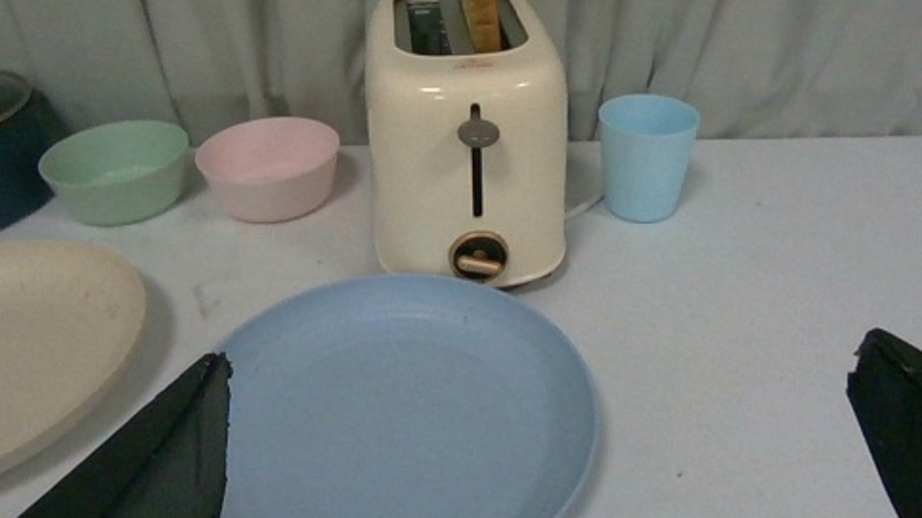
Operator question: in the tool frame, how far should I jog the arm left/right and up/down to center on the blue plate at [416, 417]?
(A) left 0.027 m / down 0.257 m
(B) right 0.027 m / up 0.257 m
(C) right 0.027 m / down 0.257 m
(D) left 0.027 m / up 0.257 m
A
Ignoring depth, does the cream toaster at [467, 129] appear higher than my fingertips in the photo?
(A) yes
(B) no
A
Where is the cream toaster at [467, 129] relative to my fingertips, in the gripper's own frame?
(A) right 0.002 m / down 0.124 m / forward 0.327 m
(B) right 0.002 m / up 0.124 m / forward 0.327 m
A
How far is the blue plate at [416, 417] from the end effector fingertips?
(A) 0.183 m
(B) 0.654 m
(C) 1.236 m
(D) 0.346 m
D
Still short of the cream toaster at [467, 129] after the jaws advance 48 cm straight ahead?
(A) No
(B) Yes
A
